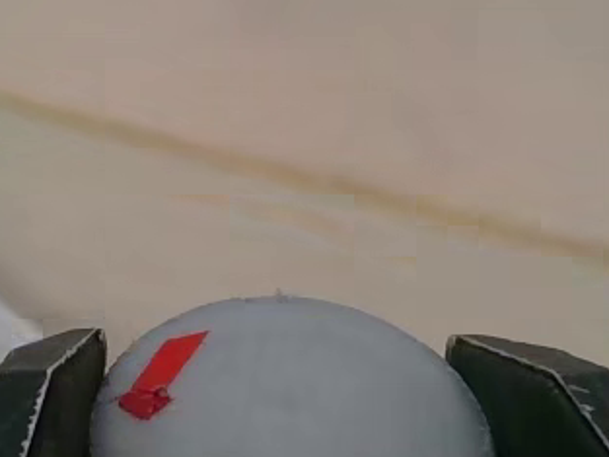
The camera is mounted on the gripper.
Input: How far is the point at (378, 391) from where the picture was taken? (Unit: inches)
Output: 3.4 inches
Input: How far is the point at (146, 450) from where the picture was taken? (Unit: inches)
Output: 3.1 inches
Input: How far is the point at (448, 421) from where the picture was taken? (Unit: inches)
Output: 3.4 inches
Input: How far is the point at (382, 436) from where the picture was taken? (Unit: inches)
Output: 3.2 inches
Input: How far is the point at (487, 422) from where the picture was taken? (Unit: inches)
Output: 3.6 inches
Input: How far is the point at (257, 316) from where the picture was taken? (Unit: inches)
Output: 3.8 inches
